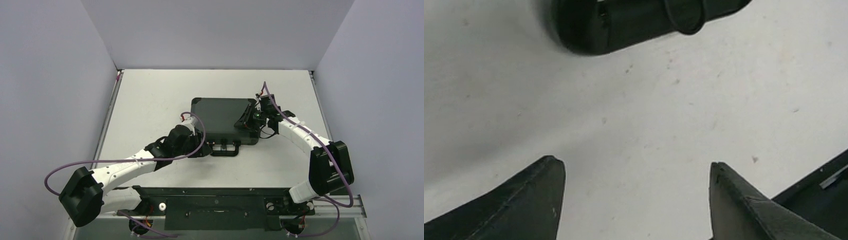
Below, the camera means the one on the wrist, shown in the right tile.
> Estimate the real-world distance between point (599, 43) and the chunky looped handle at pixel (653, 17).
1.2 in.
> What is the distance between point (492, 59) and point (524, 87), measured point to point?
0.8 in.
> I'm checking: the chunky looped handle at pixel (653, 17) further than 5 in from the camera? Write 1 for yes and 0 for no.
1
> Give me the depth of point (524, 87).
8.6 in.
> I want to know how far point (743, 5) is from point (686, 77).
2.1 in.
